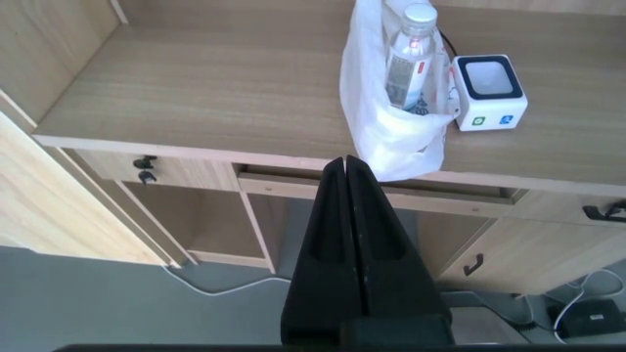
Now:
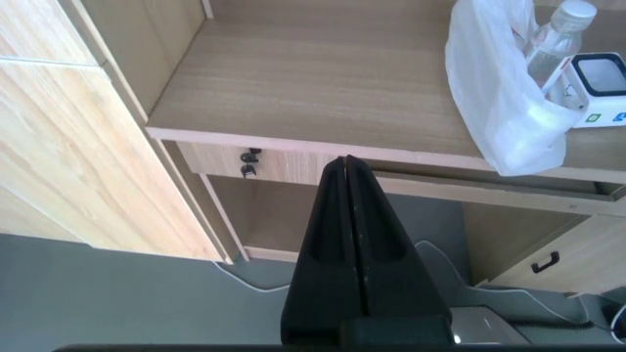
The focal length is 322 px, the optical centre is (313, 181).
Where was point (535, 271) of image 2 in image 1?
[466, 273]
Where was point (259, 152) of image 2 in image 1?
[154, 158]
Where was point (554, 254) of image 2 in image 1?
[479, 256]
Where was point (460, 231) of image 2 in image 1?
[413, 233]
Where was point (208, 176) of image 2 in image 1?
[123, 182]
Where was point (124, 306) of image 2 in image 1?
[72, 310]
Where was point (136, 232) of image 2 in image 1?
[72, 236]
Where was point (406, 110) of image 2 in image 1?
[294, 115]
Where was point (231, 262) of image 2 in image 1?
[178, 266]
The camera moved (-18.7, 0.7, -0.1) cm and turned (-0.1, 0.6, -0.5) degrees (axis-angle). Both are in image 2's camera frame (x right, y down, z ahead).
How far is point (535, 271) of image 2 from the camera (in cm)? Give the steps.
Same point in image 1: (466, 273)
Lens distortion: small
Without the rotation = (466, 273) rotated by (0.1, -0.6, 0.5) degrees = (461, 273)
Parallax in x = 461 - 535 = -74 px
Pixels from centre = 461 - 313 = 148 px
Depth = (focal length * move right - pixels from centre * move ahead) / parallax = (322 * (-18.7) - 148 * (-0.1)) / (-74) = (-6021.4 - (-14.8)) / (-74) = -6006.6 / (-74) = 81.2 cm
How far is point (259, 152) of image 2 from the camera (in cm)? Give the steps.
Same point in image 1: (154, 158)
Lens distortion: small
Without the rotation = (154, 158) rotated by (0.1, -0.6, 0.5) degrees = (150, 156)
Parallax in x = 150 - 259 = -109 px
Pixels from centre = 150 - 313 = -163 px
Depth = (focal length * move right - pixels from centre * move ahead) / parallax = (322 * (-18.7) - (-163) * (-0.1)) / (-109) = (-6021.4 - 16.3) / (-109) = -6037.7 / (-109) = 55.4 cm
